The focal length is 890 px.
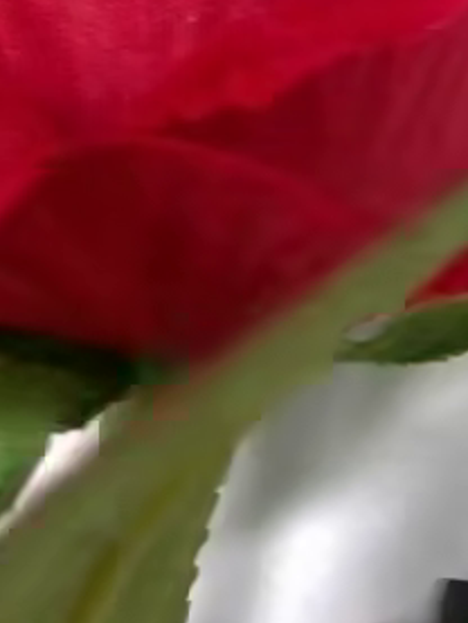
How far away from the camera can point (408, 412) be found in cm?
11.8

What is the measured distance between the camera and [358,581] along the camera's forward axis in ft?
0.392

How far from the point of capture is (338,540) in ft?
0.392

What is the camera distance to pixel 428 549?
11.9 centimetres

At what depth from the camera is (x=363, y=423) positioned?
118 mm

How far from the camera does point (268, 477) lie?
12.0cm

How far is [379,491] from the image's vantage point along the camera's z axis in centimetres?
11.9

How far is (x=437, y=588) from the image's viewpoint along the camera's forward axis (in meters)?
0.119

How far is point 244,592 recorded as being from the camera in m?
0.121
